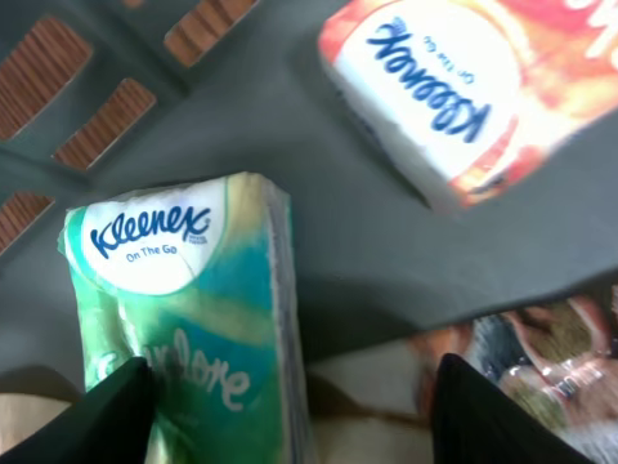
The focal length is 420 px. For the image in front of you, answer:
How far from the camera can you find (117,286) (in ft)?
0.280

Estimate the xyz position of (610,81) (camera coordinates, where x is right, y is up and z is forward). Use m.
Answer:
(0.057, 0.028, 0.082)

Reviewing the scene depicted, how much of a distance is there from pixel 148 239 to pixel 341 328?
0.176ft

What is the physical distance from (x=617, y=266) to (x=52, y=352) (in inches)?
5.88

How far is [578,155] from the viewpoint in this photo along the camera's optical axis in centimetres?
10.5

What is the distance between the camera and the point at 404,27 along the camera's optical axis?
0.084 meters

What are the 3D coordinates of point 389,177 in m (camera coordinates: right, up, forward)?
(0.020, 0.014, 0.108)

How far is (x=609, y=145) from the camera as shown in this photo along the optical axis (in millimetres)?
104

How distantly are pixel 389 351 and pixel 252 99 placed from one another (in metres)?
0.073

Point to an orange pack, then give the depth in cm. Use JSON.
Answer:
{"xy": [475, 89], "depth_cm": 8.2}

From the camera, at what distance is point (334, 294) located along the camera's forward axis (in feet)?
0.359

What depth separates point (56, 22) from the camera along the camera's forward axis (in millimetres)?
68

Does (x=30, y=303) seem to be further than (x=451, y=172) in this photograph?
Yes

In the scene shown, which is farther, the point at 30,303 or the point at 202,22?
the point at 30,303

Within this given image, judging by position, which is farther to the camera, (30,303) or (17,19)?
(30,303)

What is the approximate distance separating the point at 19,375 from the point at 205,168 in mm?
82

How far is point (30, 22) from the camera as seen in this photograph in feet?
0.213

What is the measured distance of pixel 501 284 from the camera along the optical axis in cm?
10.5
